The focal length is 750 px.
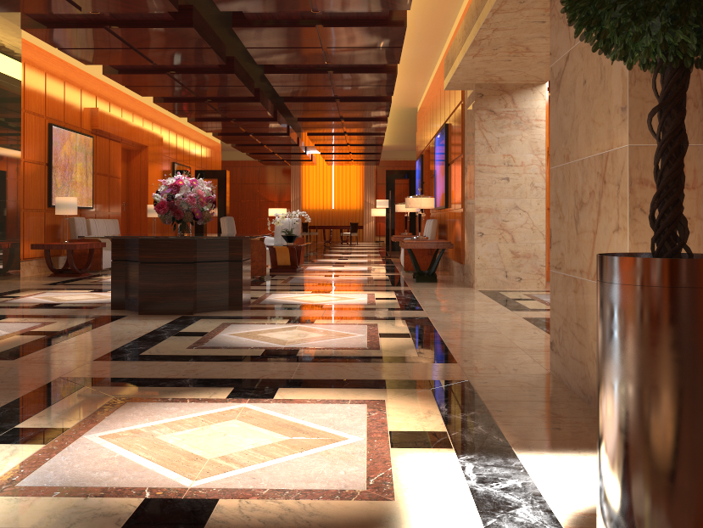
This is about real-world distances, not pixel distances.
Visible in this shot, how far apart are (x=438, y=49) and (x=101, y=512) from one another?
42.6ft

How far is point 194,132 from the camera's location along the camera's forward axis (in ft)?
78.2

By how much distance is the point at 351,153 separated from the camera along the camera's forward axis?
1039 inches

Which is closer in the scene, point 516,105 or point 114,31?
point 114,31

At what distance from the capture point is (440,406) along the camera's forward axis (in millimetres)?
3633

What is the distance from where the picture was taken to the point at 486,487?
2.53 metres

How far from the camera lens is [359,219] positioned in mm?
34531

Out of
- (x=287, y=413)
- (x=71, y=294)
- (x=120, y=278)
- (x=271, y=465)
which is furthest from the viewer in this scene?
(x=71, y=294)

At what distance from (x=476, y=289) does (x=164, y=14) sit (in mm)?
5244

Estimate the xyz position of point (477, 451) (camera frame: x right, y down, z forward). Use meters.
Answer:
(0.48, 0.71, 2.93)

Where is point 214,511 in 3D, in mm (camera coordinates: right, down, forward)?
(-415, 745, 2321)

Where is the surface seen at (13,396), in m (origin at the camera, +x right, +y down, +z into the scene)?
(-1.69, 0.66, 3.80)

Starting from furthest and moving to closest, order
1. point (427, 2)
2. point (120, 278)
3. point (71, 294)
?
point (427, 2), point (71, 294), point (120, 278)

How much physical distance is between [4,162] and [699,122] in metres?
10.6

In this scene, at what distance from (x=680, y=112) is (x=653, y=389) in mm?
737

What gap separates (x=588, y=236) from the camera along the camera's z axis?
3643 mm

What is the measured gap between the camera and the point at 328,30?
9.24 meters

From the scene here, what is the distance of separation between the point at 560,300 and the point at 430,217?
12433mm

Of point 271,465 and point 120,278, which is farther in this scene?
point 120,278

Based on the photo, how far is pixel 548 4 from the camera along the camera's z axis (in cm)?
629

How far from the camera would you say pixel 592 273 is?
360cm

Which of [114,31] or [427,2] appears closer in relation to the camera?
[114,31]

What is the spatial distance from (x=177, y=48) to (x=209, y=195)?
11.2 feet
